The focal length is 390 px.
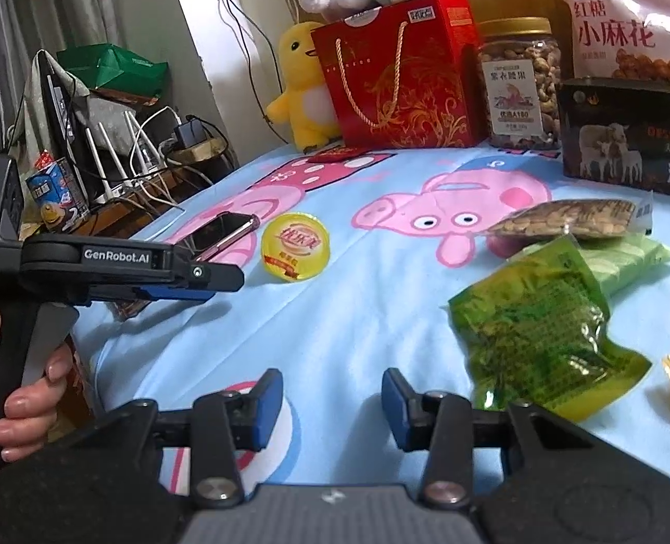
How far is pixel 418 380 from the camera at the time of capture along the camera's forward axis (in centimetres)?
16.1

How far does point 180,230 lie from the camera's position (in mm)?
452

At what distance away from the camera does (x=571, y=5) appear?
305 mm

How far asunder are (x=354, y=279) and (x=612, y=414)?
0.558 feet

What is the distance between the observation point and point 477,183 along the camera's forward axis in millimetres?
320

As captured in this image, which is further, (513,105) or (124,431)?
(513,105)

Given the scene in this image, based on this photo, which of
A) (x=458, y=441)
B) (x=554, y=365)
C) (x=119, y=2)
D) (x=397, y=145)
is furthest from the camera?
(x=119, y=2)

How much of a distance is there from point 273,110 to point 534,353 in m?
0.593

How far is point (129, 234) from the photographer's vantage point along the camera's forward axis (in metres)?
0.703

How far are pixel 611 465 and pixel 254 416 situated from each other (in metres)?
0.082

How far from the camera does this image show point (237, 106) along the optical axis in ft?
2.534

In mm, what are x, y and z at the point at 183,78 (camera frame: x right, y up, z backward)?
(-341, 441, -754)

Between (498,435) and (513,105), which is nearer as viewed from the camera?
(498,435)

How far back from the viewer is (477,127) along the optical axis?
0.440 meters

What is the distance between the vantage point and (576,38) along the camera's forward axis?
0.325 m

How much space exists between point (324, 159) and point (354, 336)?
0.383m

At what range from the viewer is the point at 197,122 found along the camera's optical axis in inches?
28.88

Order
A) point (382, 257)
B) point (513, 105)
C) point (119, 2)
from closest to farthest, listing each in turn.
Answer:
point (382, 257) < point (513, 105) < point (119, 2)

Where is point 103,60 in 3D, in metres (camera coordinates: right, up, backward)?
(-0.487, 0.455, -0.626)

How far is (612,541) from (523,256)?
158mm

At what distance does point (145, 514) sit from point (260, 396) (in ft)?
0.185

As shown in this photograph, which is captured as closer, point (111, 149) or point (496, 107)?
point (496, 107)

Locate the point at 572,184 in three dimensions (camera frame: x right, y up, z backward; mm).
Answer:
(198, 75, -274)
